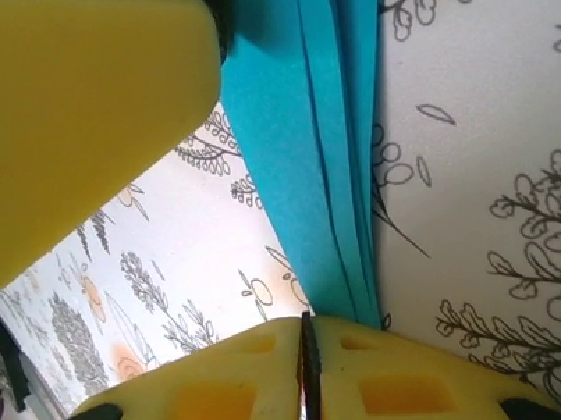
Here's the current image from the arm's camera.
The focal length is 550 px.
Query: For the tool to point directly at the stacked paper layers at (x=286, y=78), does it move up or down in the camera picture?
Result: up
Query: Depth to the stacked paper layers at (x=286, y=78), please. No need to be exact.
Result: 7 cm
